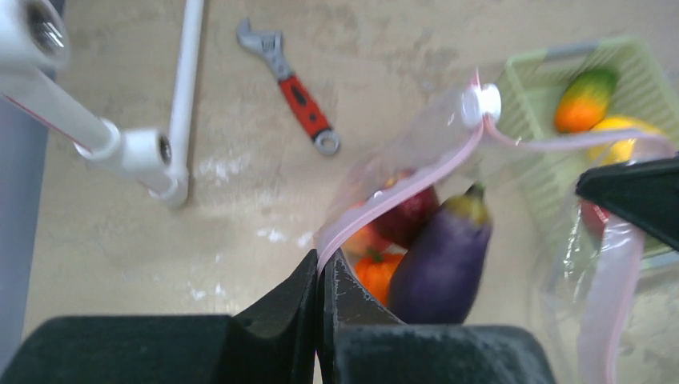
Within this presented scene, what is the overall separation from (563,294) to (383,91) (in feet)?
1.215

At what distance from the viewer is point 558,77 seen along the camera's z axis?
1.682 feet

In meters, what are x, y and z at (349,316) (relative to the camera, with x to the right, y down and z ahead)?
(0.001, 0.027, 0.077)

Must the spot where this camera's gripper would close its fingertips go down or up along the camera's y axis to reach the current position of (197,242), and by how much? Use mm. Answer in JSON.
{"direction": "down", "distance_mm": 35}

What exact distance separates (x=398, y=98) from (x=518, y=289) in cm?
31.2

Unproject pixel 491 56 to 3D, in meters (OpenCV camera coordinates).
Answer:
(0.236, -0.223, 0.550)

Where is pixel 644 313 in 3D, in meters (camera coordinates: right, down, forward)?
(0.391, 0.155, 0.444)

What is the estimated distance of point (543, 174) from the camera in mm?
438

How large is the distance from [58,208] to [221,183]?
20.2 centimetres

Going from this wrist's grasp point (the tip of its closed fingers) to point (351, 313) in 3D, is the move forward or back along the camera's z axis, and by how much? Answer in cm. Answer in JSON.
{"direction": "back", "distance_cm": 6.9}

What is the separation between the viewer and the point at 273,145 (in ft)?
1.560

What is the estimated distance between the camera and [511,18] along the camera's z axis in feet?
1.896

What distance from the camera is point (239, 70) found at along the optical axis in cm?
50.6

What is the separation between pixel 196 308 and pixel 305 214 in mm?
172

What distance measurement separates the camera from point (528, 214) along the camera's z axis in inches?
18.61

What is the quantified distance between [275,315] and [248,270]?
1.210ft

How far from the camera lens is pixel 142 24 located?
51.7 cm

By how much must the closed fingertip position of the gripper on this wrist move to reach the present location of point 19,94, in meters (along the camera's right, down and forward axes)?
(-0.175, -0.081, 0.044)

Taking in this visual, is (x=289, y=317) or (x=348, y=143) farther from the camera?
(x=348, y=143)

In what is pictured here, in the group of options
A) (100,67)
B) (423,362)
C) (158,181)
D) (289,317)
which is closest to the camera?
(423,362)

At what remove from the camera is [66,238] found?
1.371 feet

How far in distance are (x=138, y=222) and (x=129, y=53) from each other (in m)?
0.261

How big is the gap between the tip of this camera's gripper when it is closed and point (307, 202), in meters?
0.310

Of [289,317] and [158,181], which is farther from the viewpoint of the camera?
[158,181]

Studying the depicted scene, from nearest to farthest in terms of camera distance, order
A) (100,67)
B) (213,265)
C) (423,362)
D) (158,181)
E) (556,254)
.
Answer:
(423,362)
(158,181)
(213,265)
(556,254)
(100,67)

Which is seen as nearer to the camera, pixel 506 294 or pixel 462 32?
pixel 506 294

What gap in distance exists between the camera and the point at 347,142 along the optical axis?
48.6 centimetres
